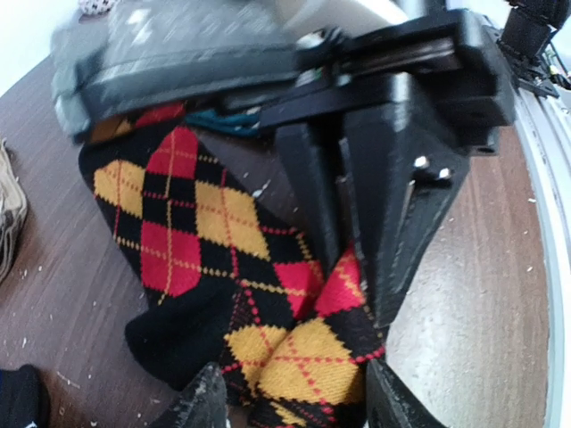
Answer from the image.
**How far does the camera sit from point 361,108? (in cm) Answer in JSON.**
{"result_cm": 8}

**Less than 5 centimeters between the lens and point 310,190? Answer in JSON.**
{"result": false}

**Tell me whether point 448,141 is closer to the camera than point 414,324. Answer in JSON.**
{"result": true}

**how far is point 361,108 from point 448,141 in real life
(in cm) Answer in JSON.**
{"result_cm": 4}

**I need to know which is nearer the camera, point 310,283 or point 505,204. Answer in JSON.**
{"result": "point 310,283"}

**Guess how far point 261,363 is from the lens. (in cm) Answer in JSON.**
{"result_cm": 11}

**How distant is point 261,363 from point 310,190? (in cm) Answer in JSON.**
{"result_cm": 7}

